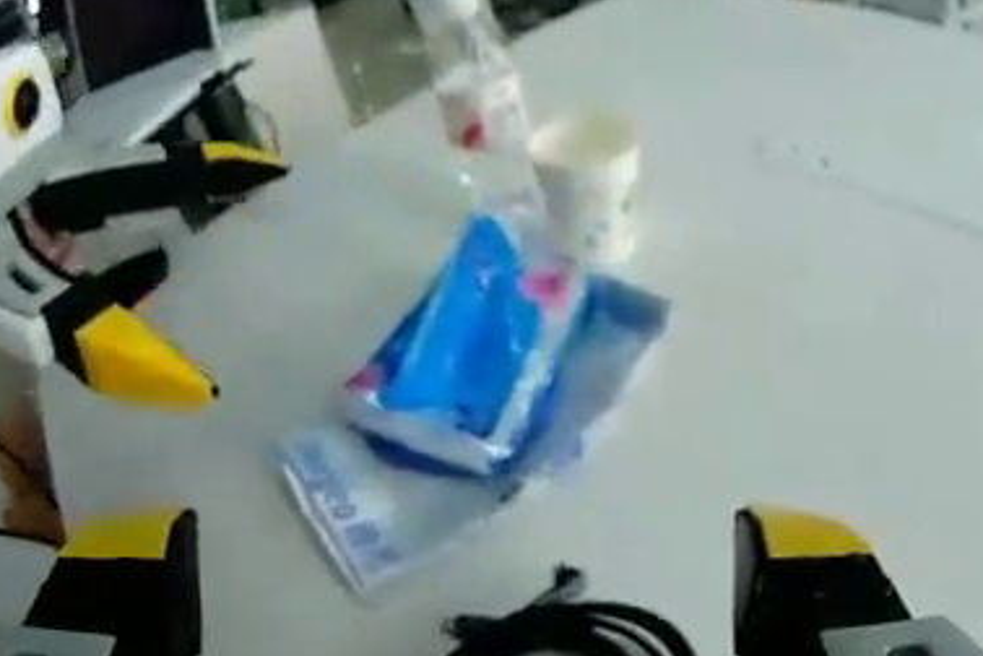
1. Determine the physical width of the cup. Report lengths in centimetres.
5.7 centimetres
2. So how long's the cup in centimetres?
10.2 centimetres
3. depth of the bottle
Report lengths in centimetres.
35.3 centimetres
